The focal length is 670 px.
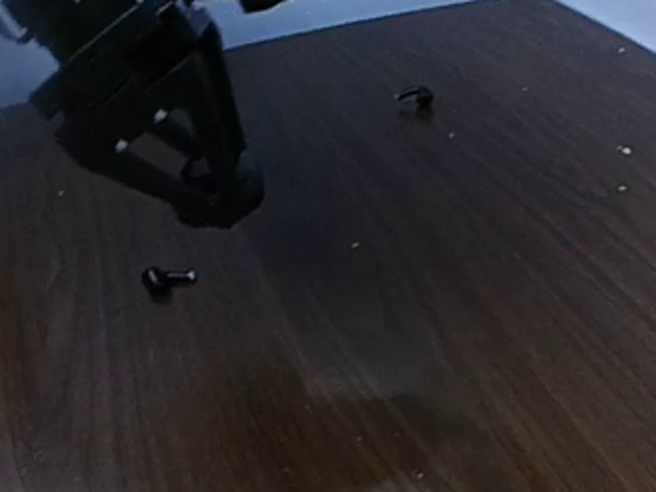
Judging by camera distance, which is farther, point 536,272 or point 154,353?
point 536,272

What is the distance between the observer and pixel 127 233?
0.459 m

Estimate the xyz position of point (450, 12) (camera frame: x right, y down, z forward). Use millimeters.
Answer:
(140, -275, 744)

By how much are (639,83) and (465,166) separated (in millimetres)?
236

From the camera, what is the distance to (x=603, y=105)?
0.547 metres

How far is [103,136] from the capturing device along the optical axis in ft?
0.857

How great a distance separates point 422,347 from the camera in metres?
0.358

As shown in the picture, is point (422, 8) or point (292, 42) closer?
point (292, 42)

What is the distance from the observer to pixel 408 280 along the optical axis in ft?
1.311

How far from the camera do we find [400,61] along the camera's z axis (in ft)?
2.091

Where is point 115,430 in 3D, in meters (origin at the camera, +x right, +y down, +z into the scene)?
(-0.112, 0.096, 0.330)

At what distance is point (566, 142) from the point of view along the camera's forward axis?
0.506 m

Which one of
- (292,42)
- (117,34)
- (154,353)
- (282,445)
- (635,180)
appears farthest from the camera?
(292,42)

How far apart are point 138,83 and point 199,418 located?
171 millimetres

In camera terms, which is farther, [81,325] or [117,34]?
[81,325]

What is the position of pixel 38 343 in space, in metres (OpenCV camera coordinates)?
(-0.178, 0.060, 0.382)

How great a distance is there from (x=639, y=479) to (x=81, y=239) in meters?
0.383

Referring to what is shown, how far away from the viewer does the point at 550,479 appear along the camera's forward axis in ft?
0.938

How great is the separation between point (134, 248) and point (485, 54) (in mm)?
401

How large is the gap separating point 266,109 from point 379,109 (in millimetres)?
100

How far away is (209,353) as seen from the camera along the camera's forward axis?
367mm

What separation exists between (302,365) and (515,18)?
1.775 ft

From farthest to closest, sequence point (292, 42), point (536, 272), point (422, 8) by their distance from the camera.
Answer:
1. point (422, 8)
2. point (292, 42)
3. point (536, 272)
